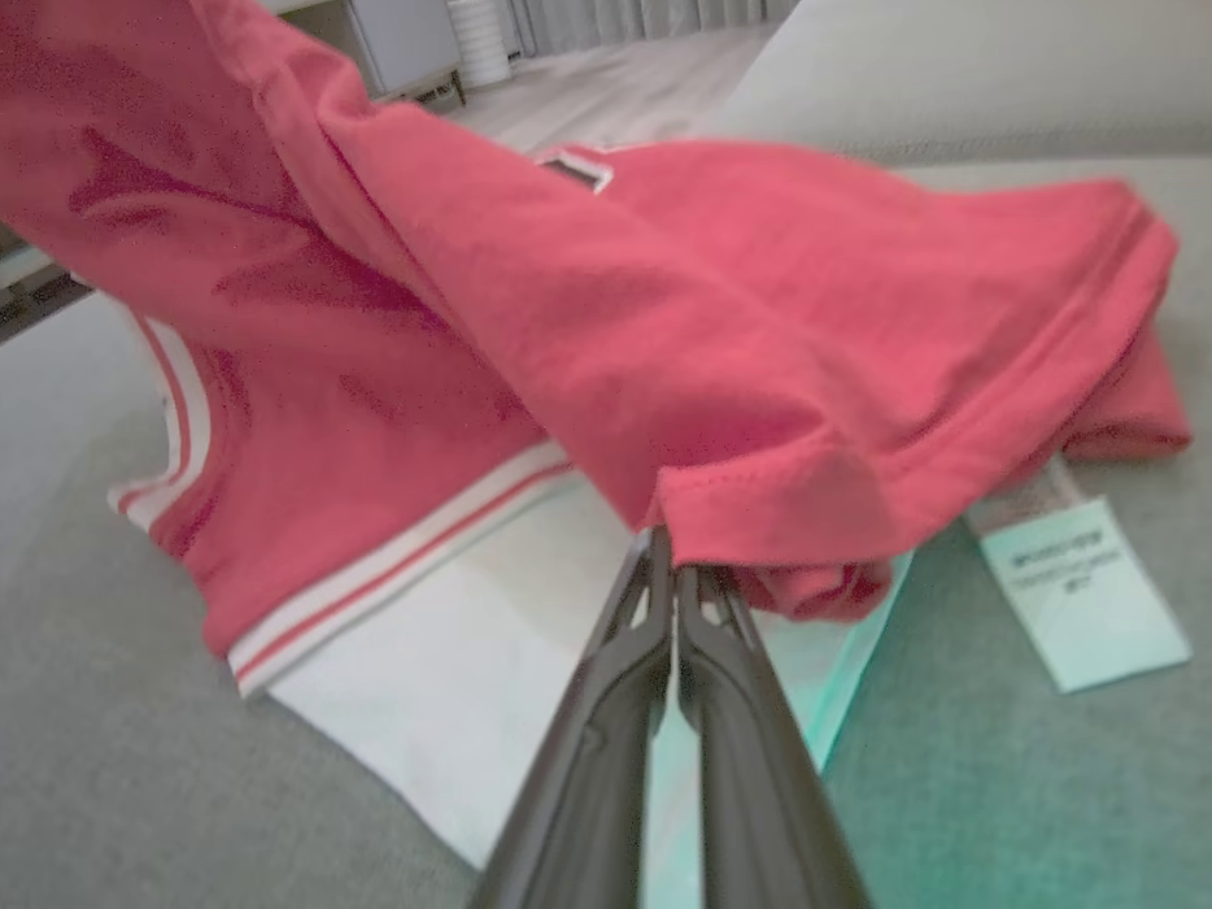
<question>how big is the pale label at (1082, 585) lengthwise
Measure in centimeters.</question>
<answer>Approximately 4.6 cm.</answer>
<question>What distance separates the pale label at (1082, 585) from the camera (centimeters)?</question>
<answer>Approximately 12.6 cm.</answer>
